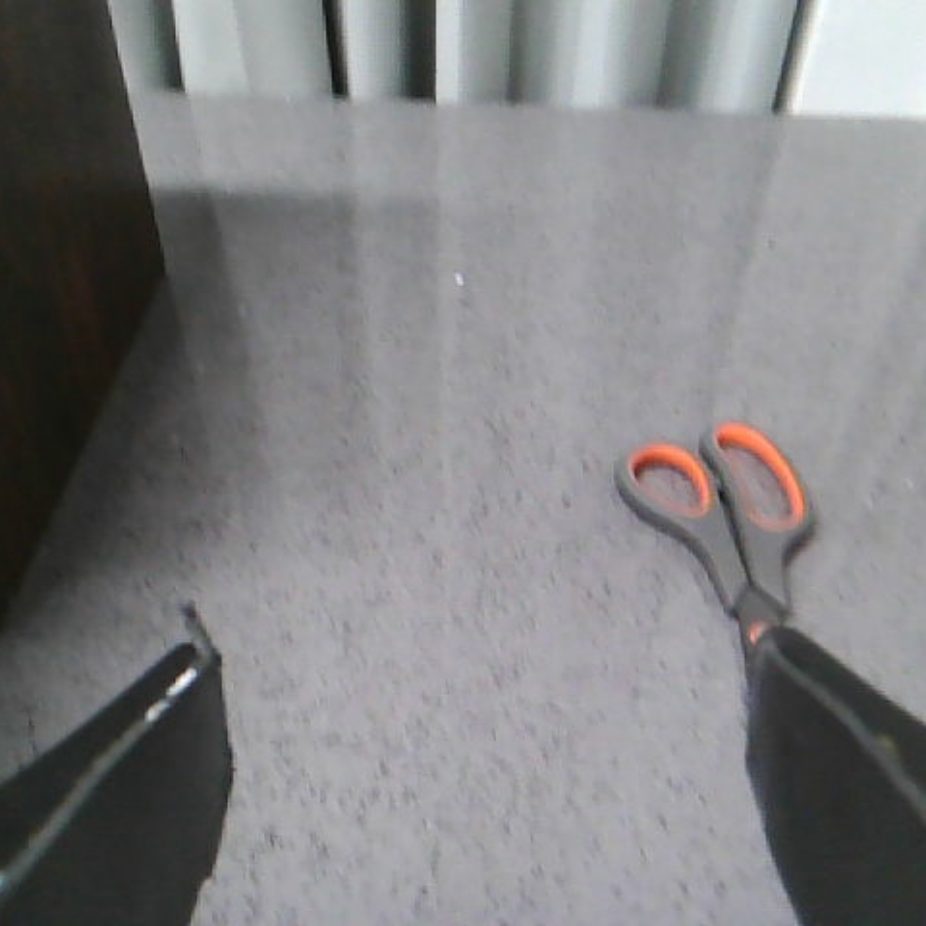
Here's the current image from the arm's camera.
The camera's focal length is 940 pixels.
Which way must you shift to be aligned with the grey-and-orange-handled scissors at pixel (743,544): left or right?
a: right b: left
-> a
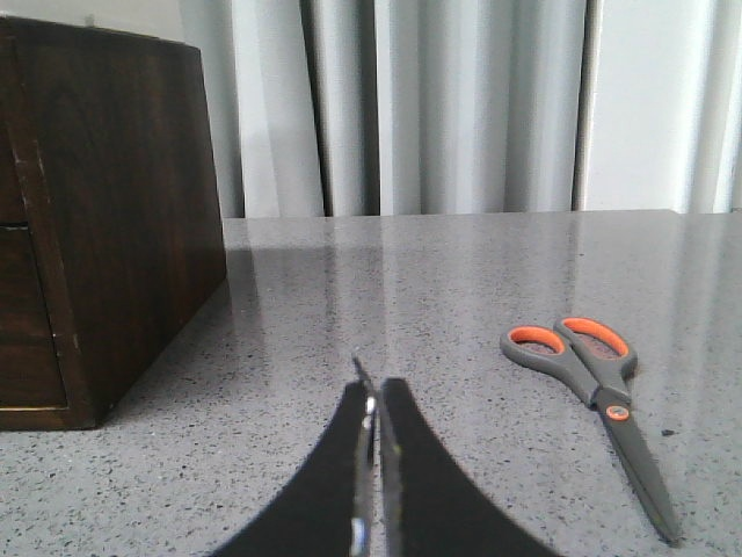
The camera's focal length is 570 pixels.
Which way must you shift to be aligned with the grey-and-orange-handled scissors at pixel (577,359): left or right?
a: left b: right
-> b
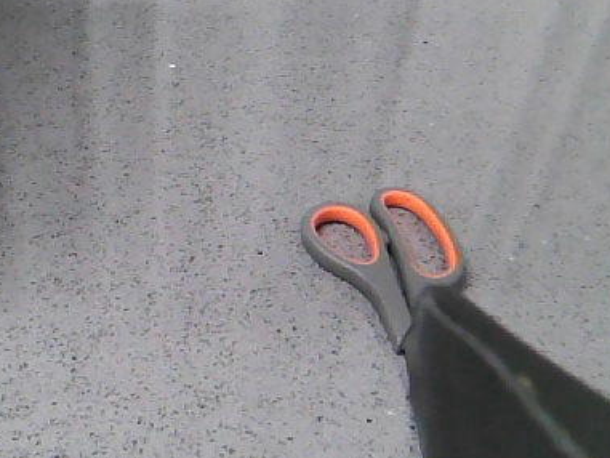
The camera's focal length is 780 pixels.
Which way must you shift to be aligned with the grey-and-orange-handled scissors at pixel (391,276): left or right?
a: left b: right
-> b
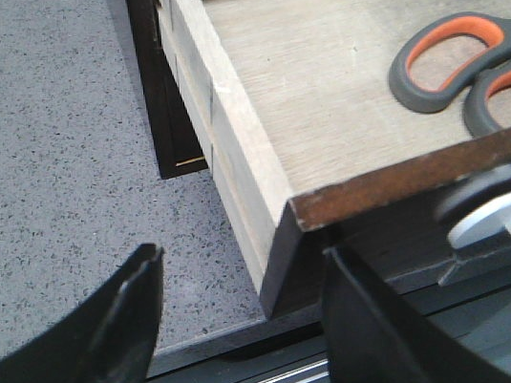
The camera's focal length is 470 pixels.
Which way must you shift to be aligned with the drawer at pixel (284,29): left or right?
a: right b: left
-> a
